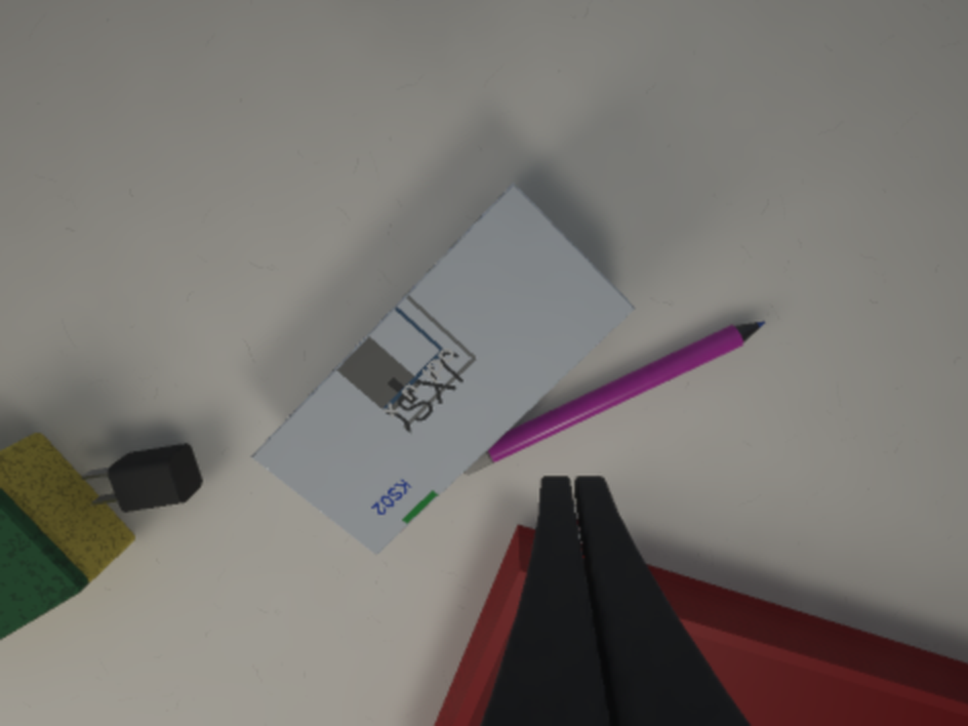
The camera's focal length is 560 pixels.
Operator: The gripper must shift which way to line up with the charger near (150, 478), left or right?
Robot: left
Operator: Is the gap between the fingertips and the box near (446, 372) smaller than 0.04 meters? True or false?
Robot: false
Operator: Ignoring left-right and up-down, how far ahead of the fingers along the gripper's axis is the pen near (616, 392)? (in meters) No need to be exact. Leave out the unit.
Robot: 0.12
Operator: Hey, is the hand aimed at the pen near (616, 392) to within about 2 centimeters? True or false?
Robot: false
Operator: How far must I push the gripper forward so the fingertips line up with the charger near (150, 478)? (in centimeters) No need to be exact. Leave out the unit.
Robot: 10
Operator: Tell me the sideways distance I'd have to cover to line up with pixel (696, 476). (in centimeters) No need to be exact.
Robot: right: 7
